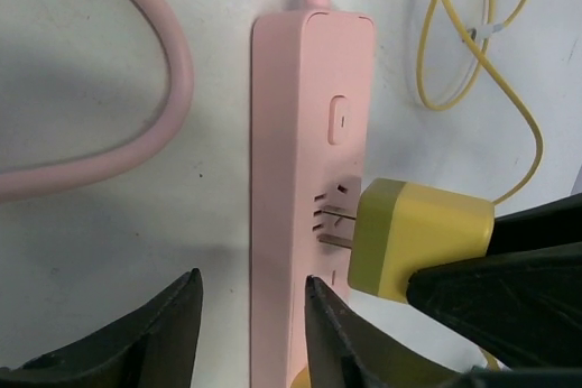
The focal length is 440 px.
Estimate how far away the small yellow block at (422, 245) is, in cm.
14.5
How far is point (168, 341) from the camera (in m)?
0.101
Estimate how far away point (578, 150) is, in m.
0.577
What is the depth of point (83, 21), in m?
0.119
